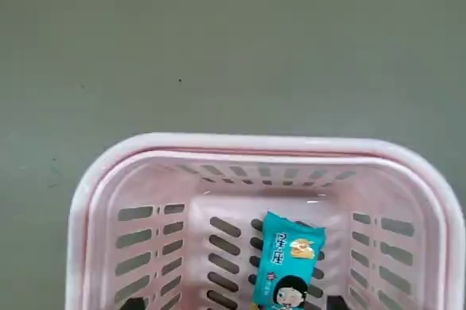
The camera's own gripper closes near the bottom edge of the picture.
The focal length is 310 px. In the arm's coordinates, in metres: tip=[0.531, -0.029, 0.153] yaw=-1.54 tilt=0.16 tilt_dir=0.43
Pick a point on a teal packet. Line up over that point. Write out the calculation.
Teal packet: pixel (292, 245)
Spot straight below the gripper: (256, 250)
Gap right in the image: about 0.032 m
Gap up in the image: about 0.010 m
Image right, in the arm's axes = (cos(yaw), sin(yaw)) = (cos(-1.54), sin(-1.54)) = (0.031, -1.000)
Image up, in the arm's axes = (-sin(yaw), cos(yaw)) = (1.000, 0.031)
Move = gap right * image right + gap up * image up = 0.032 * (0.031, -1.000) + 0.010 * (1.000, 0.031) = (0.011, -0.032) m
Goal = tip + move = (0.531, -0.029) + (0.011, -0.032) = (0.542, -0.061) m
Length of the move = sqrt(0.011^2 + (-0.032)^2) = 0.034 m
Already lined up (within 0.02 m)? 0.034 >= 0.02, so no
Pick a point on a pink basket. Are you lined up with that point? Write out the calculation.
Pink basket: pixel (168, 208)
Spot straight below the gripper: (256, 250)
Gap right in the image: about -0.070 m
Gap up in the image: about 0.043 m
Image right, in the arm's axes = (cos(yaw), sin(yaw)) = (cos(-1.54), sin(-1.54)) = (0.031, -1.000)
Image up, in the arm's axes = (-sin(yaw), cos(yaw)) = (1.000, 0.031)
Move = gap right * image right + gap up * image up = -0.070 * (0.031, -1.000) + 0.043 * (1.000, 0.031) = (0.041, 0.071) m
Goal = tip + move = (0.531, -0.029) + (0.041, 0.071) = (0.572, 0.042) m
Length of the move = sqrt(0.041^2 + 0.071^2) = 0.082 m
Lined up (within 0.02 m)? 0.082 >= 0.02, so no
